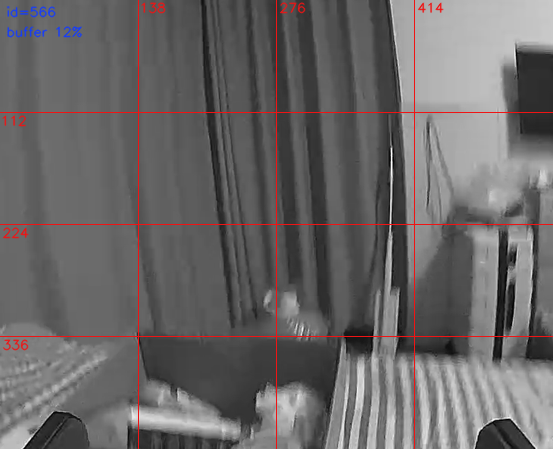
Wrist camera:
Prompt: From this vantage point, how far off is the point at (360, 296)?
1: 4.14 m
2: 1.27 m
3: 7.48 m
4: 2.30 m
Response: 4

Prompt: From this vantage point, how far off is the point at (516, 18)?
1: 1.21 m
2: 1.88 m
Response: 2

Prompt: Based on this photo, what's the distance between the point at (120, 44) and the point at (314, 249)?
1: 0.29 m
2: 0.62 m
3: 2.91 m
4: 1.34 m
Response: 4

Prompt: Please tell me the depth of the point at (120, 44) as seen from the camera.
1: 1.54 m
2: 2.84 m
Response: 1

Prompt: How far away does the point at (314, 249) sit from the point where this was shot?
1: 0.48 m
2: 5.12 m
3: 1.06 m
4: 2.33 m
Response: 4

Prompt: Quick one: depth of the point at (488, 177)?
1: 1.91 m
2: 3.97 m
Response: 1

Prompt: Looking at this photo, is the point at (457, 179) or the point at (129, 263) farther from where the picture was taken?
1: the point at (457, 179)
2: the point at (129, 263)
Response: 1

